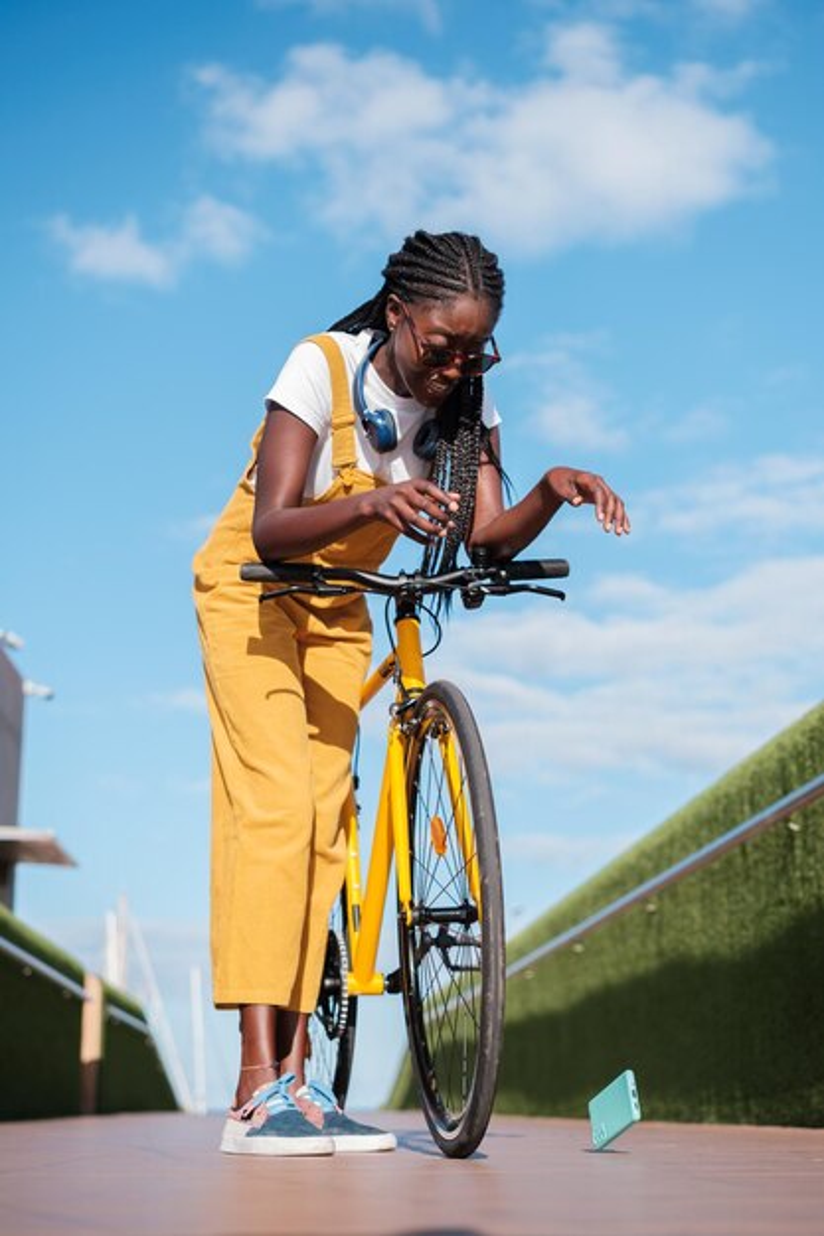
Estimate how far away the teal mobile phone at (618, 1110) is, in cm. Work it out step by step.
Edge pixels: (630, 1069), (596, 1151)
Physical size across the line of sight ≈ 17.1 cm
Size in pixels = √((630 − 596)² + (1151 − 1069)²) = 89 px
Focal length ≈ 1660 px
Distance from the camera = focal length × physical size / size in pixels = 1660 × 17.1 / 89 = 318.9 cm
